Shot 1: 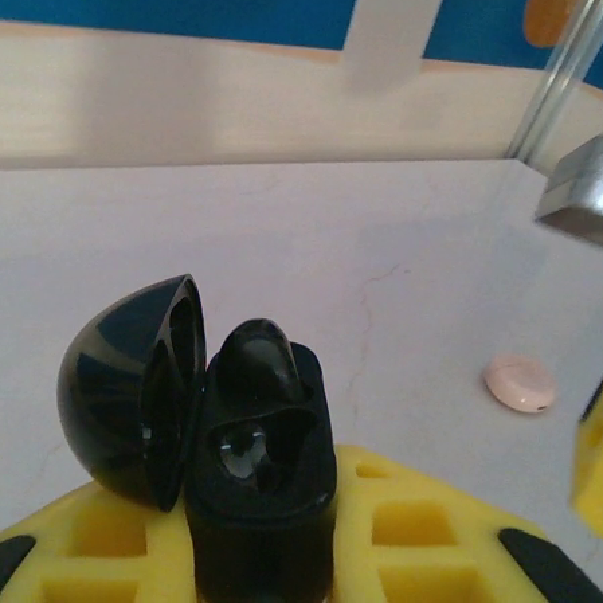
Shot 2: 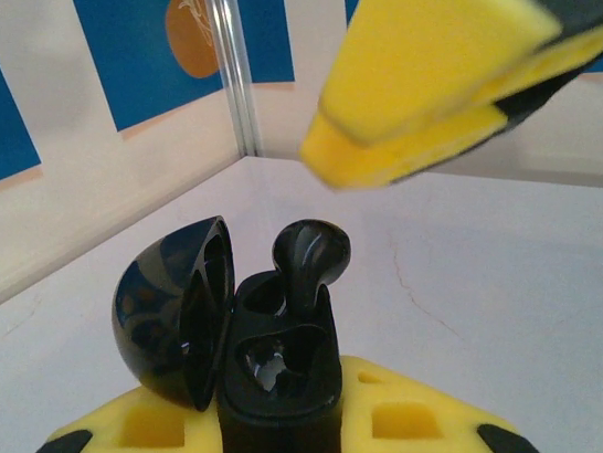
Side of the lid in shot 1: left.
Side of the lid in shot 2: left.
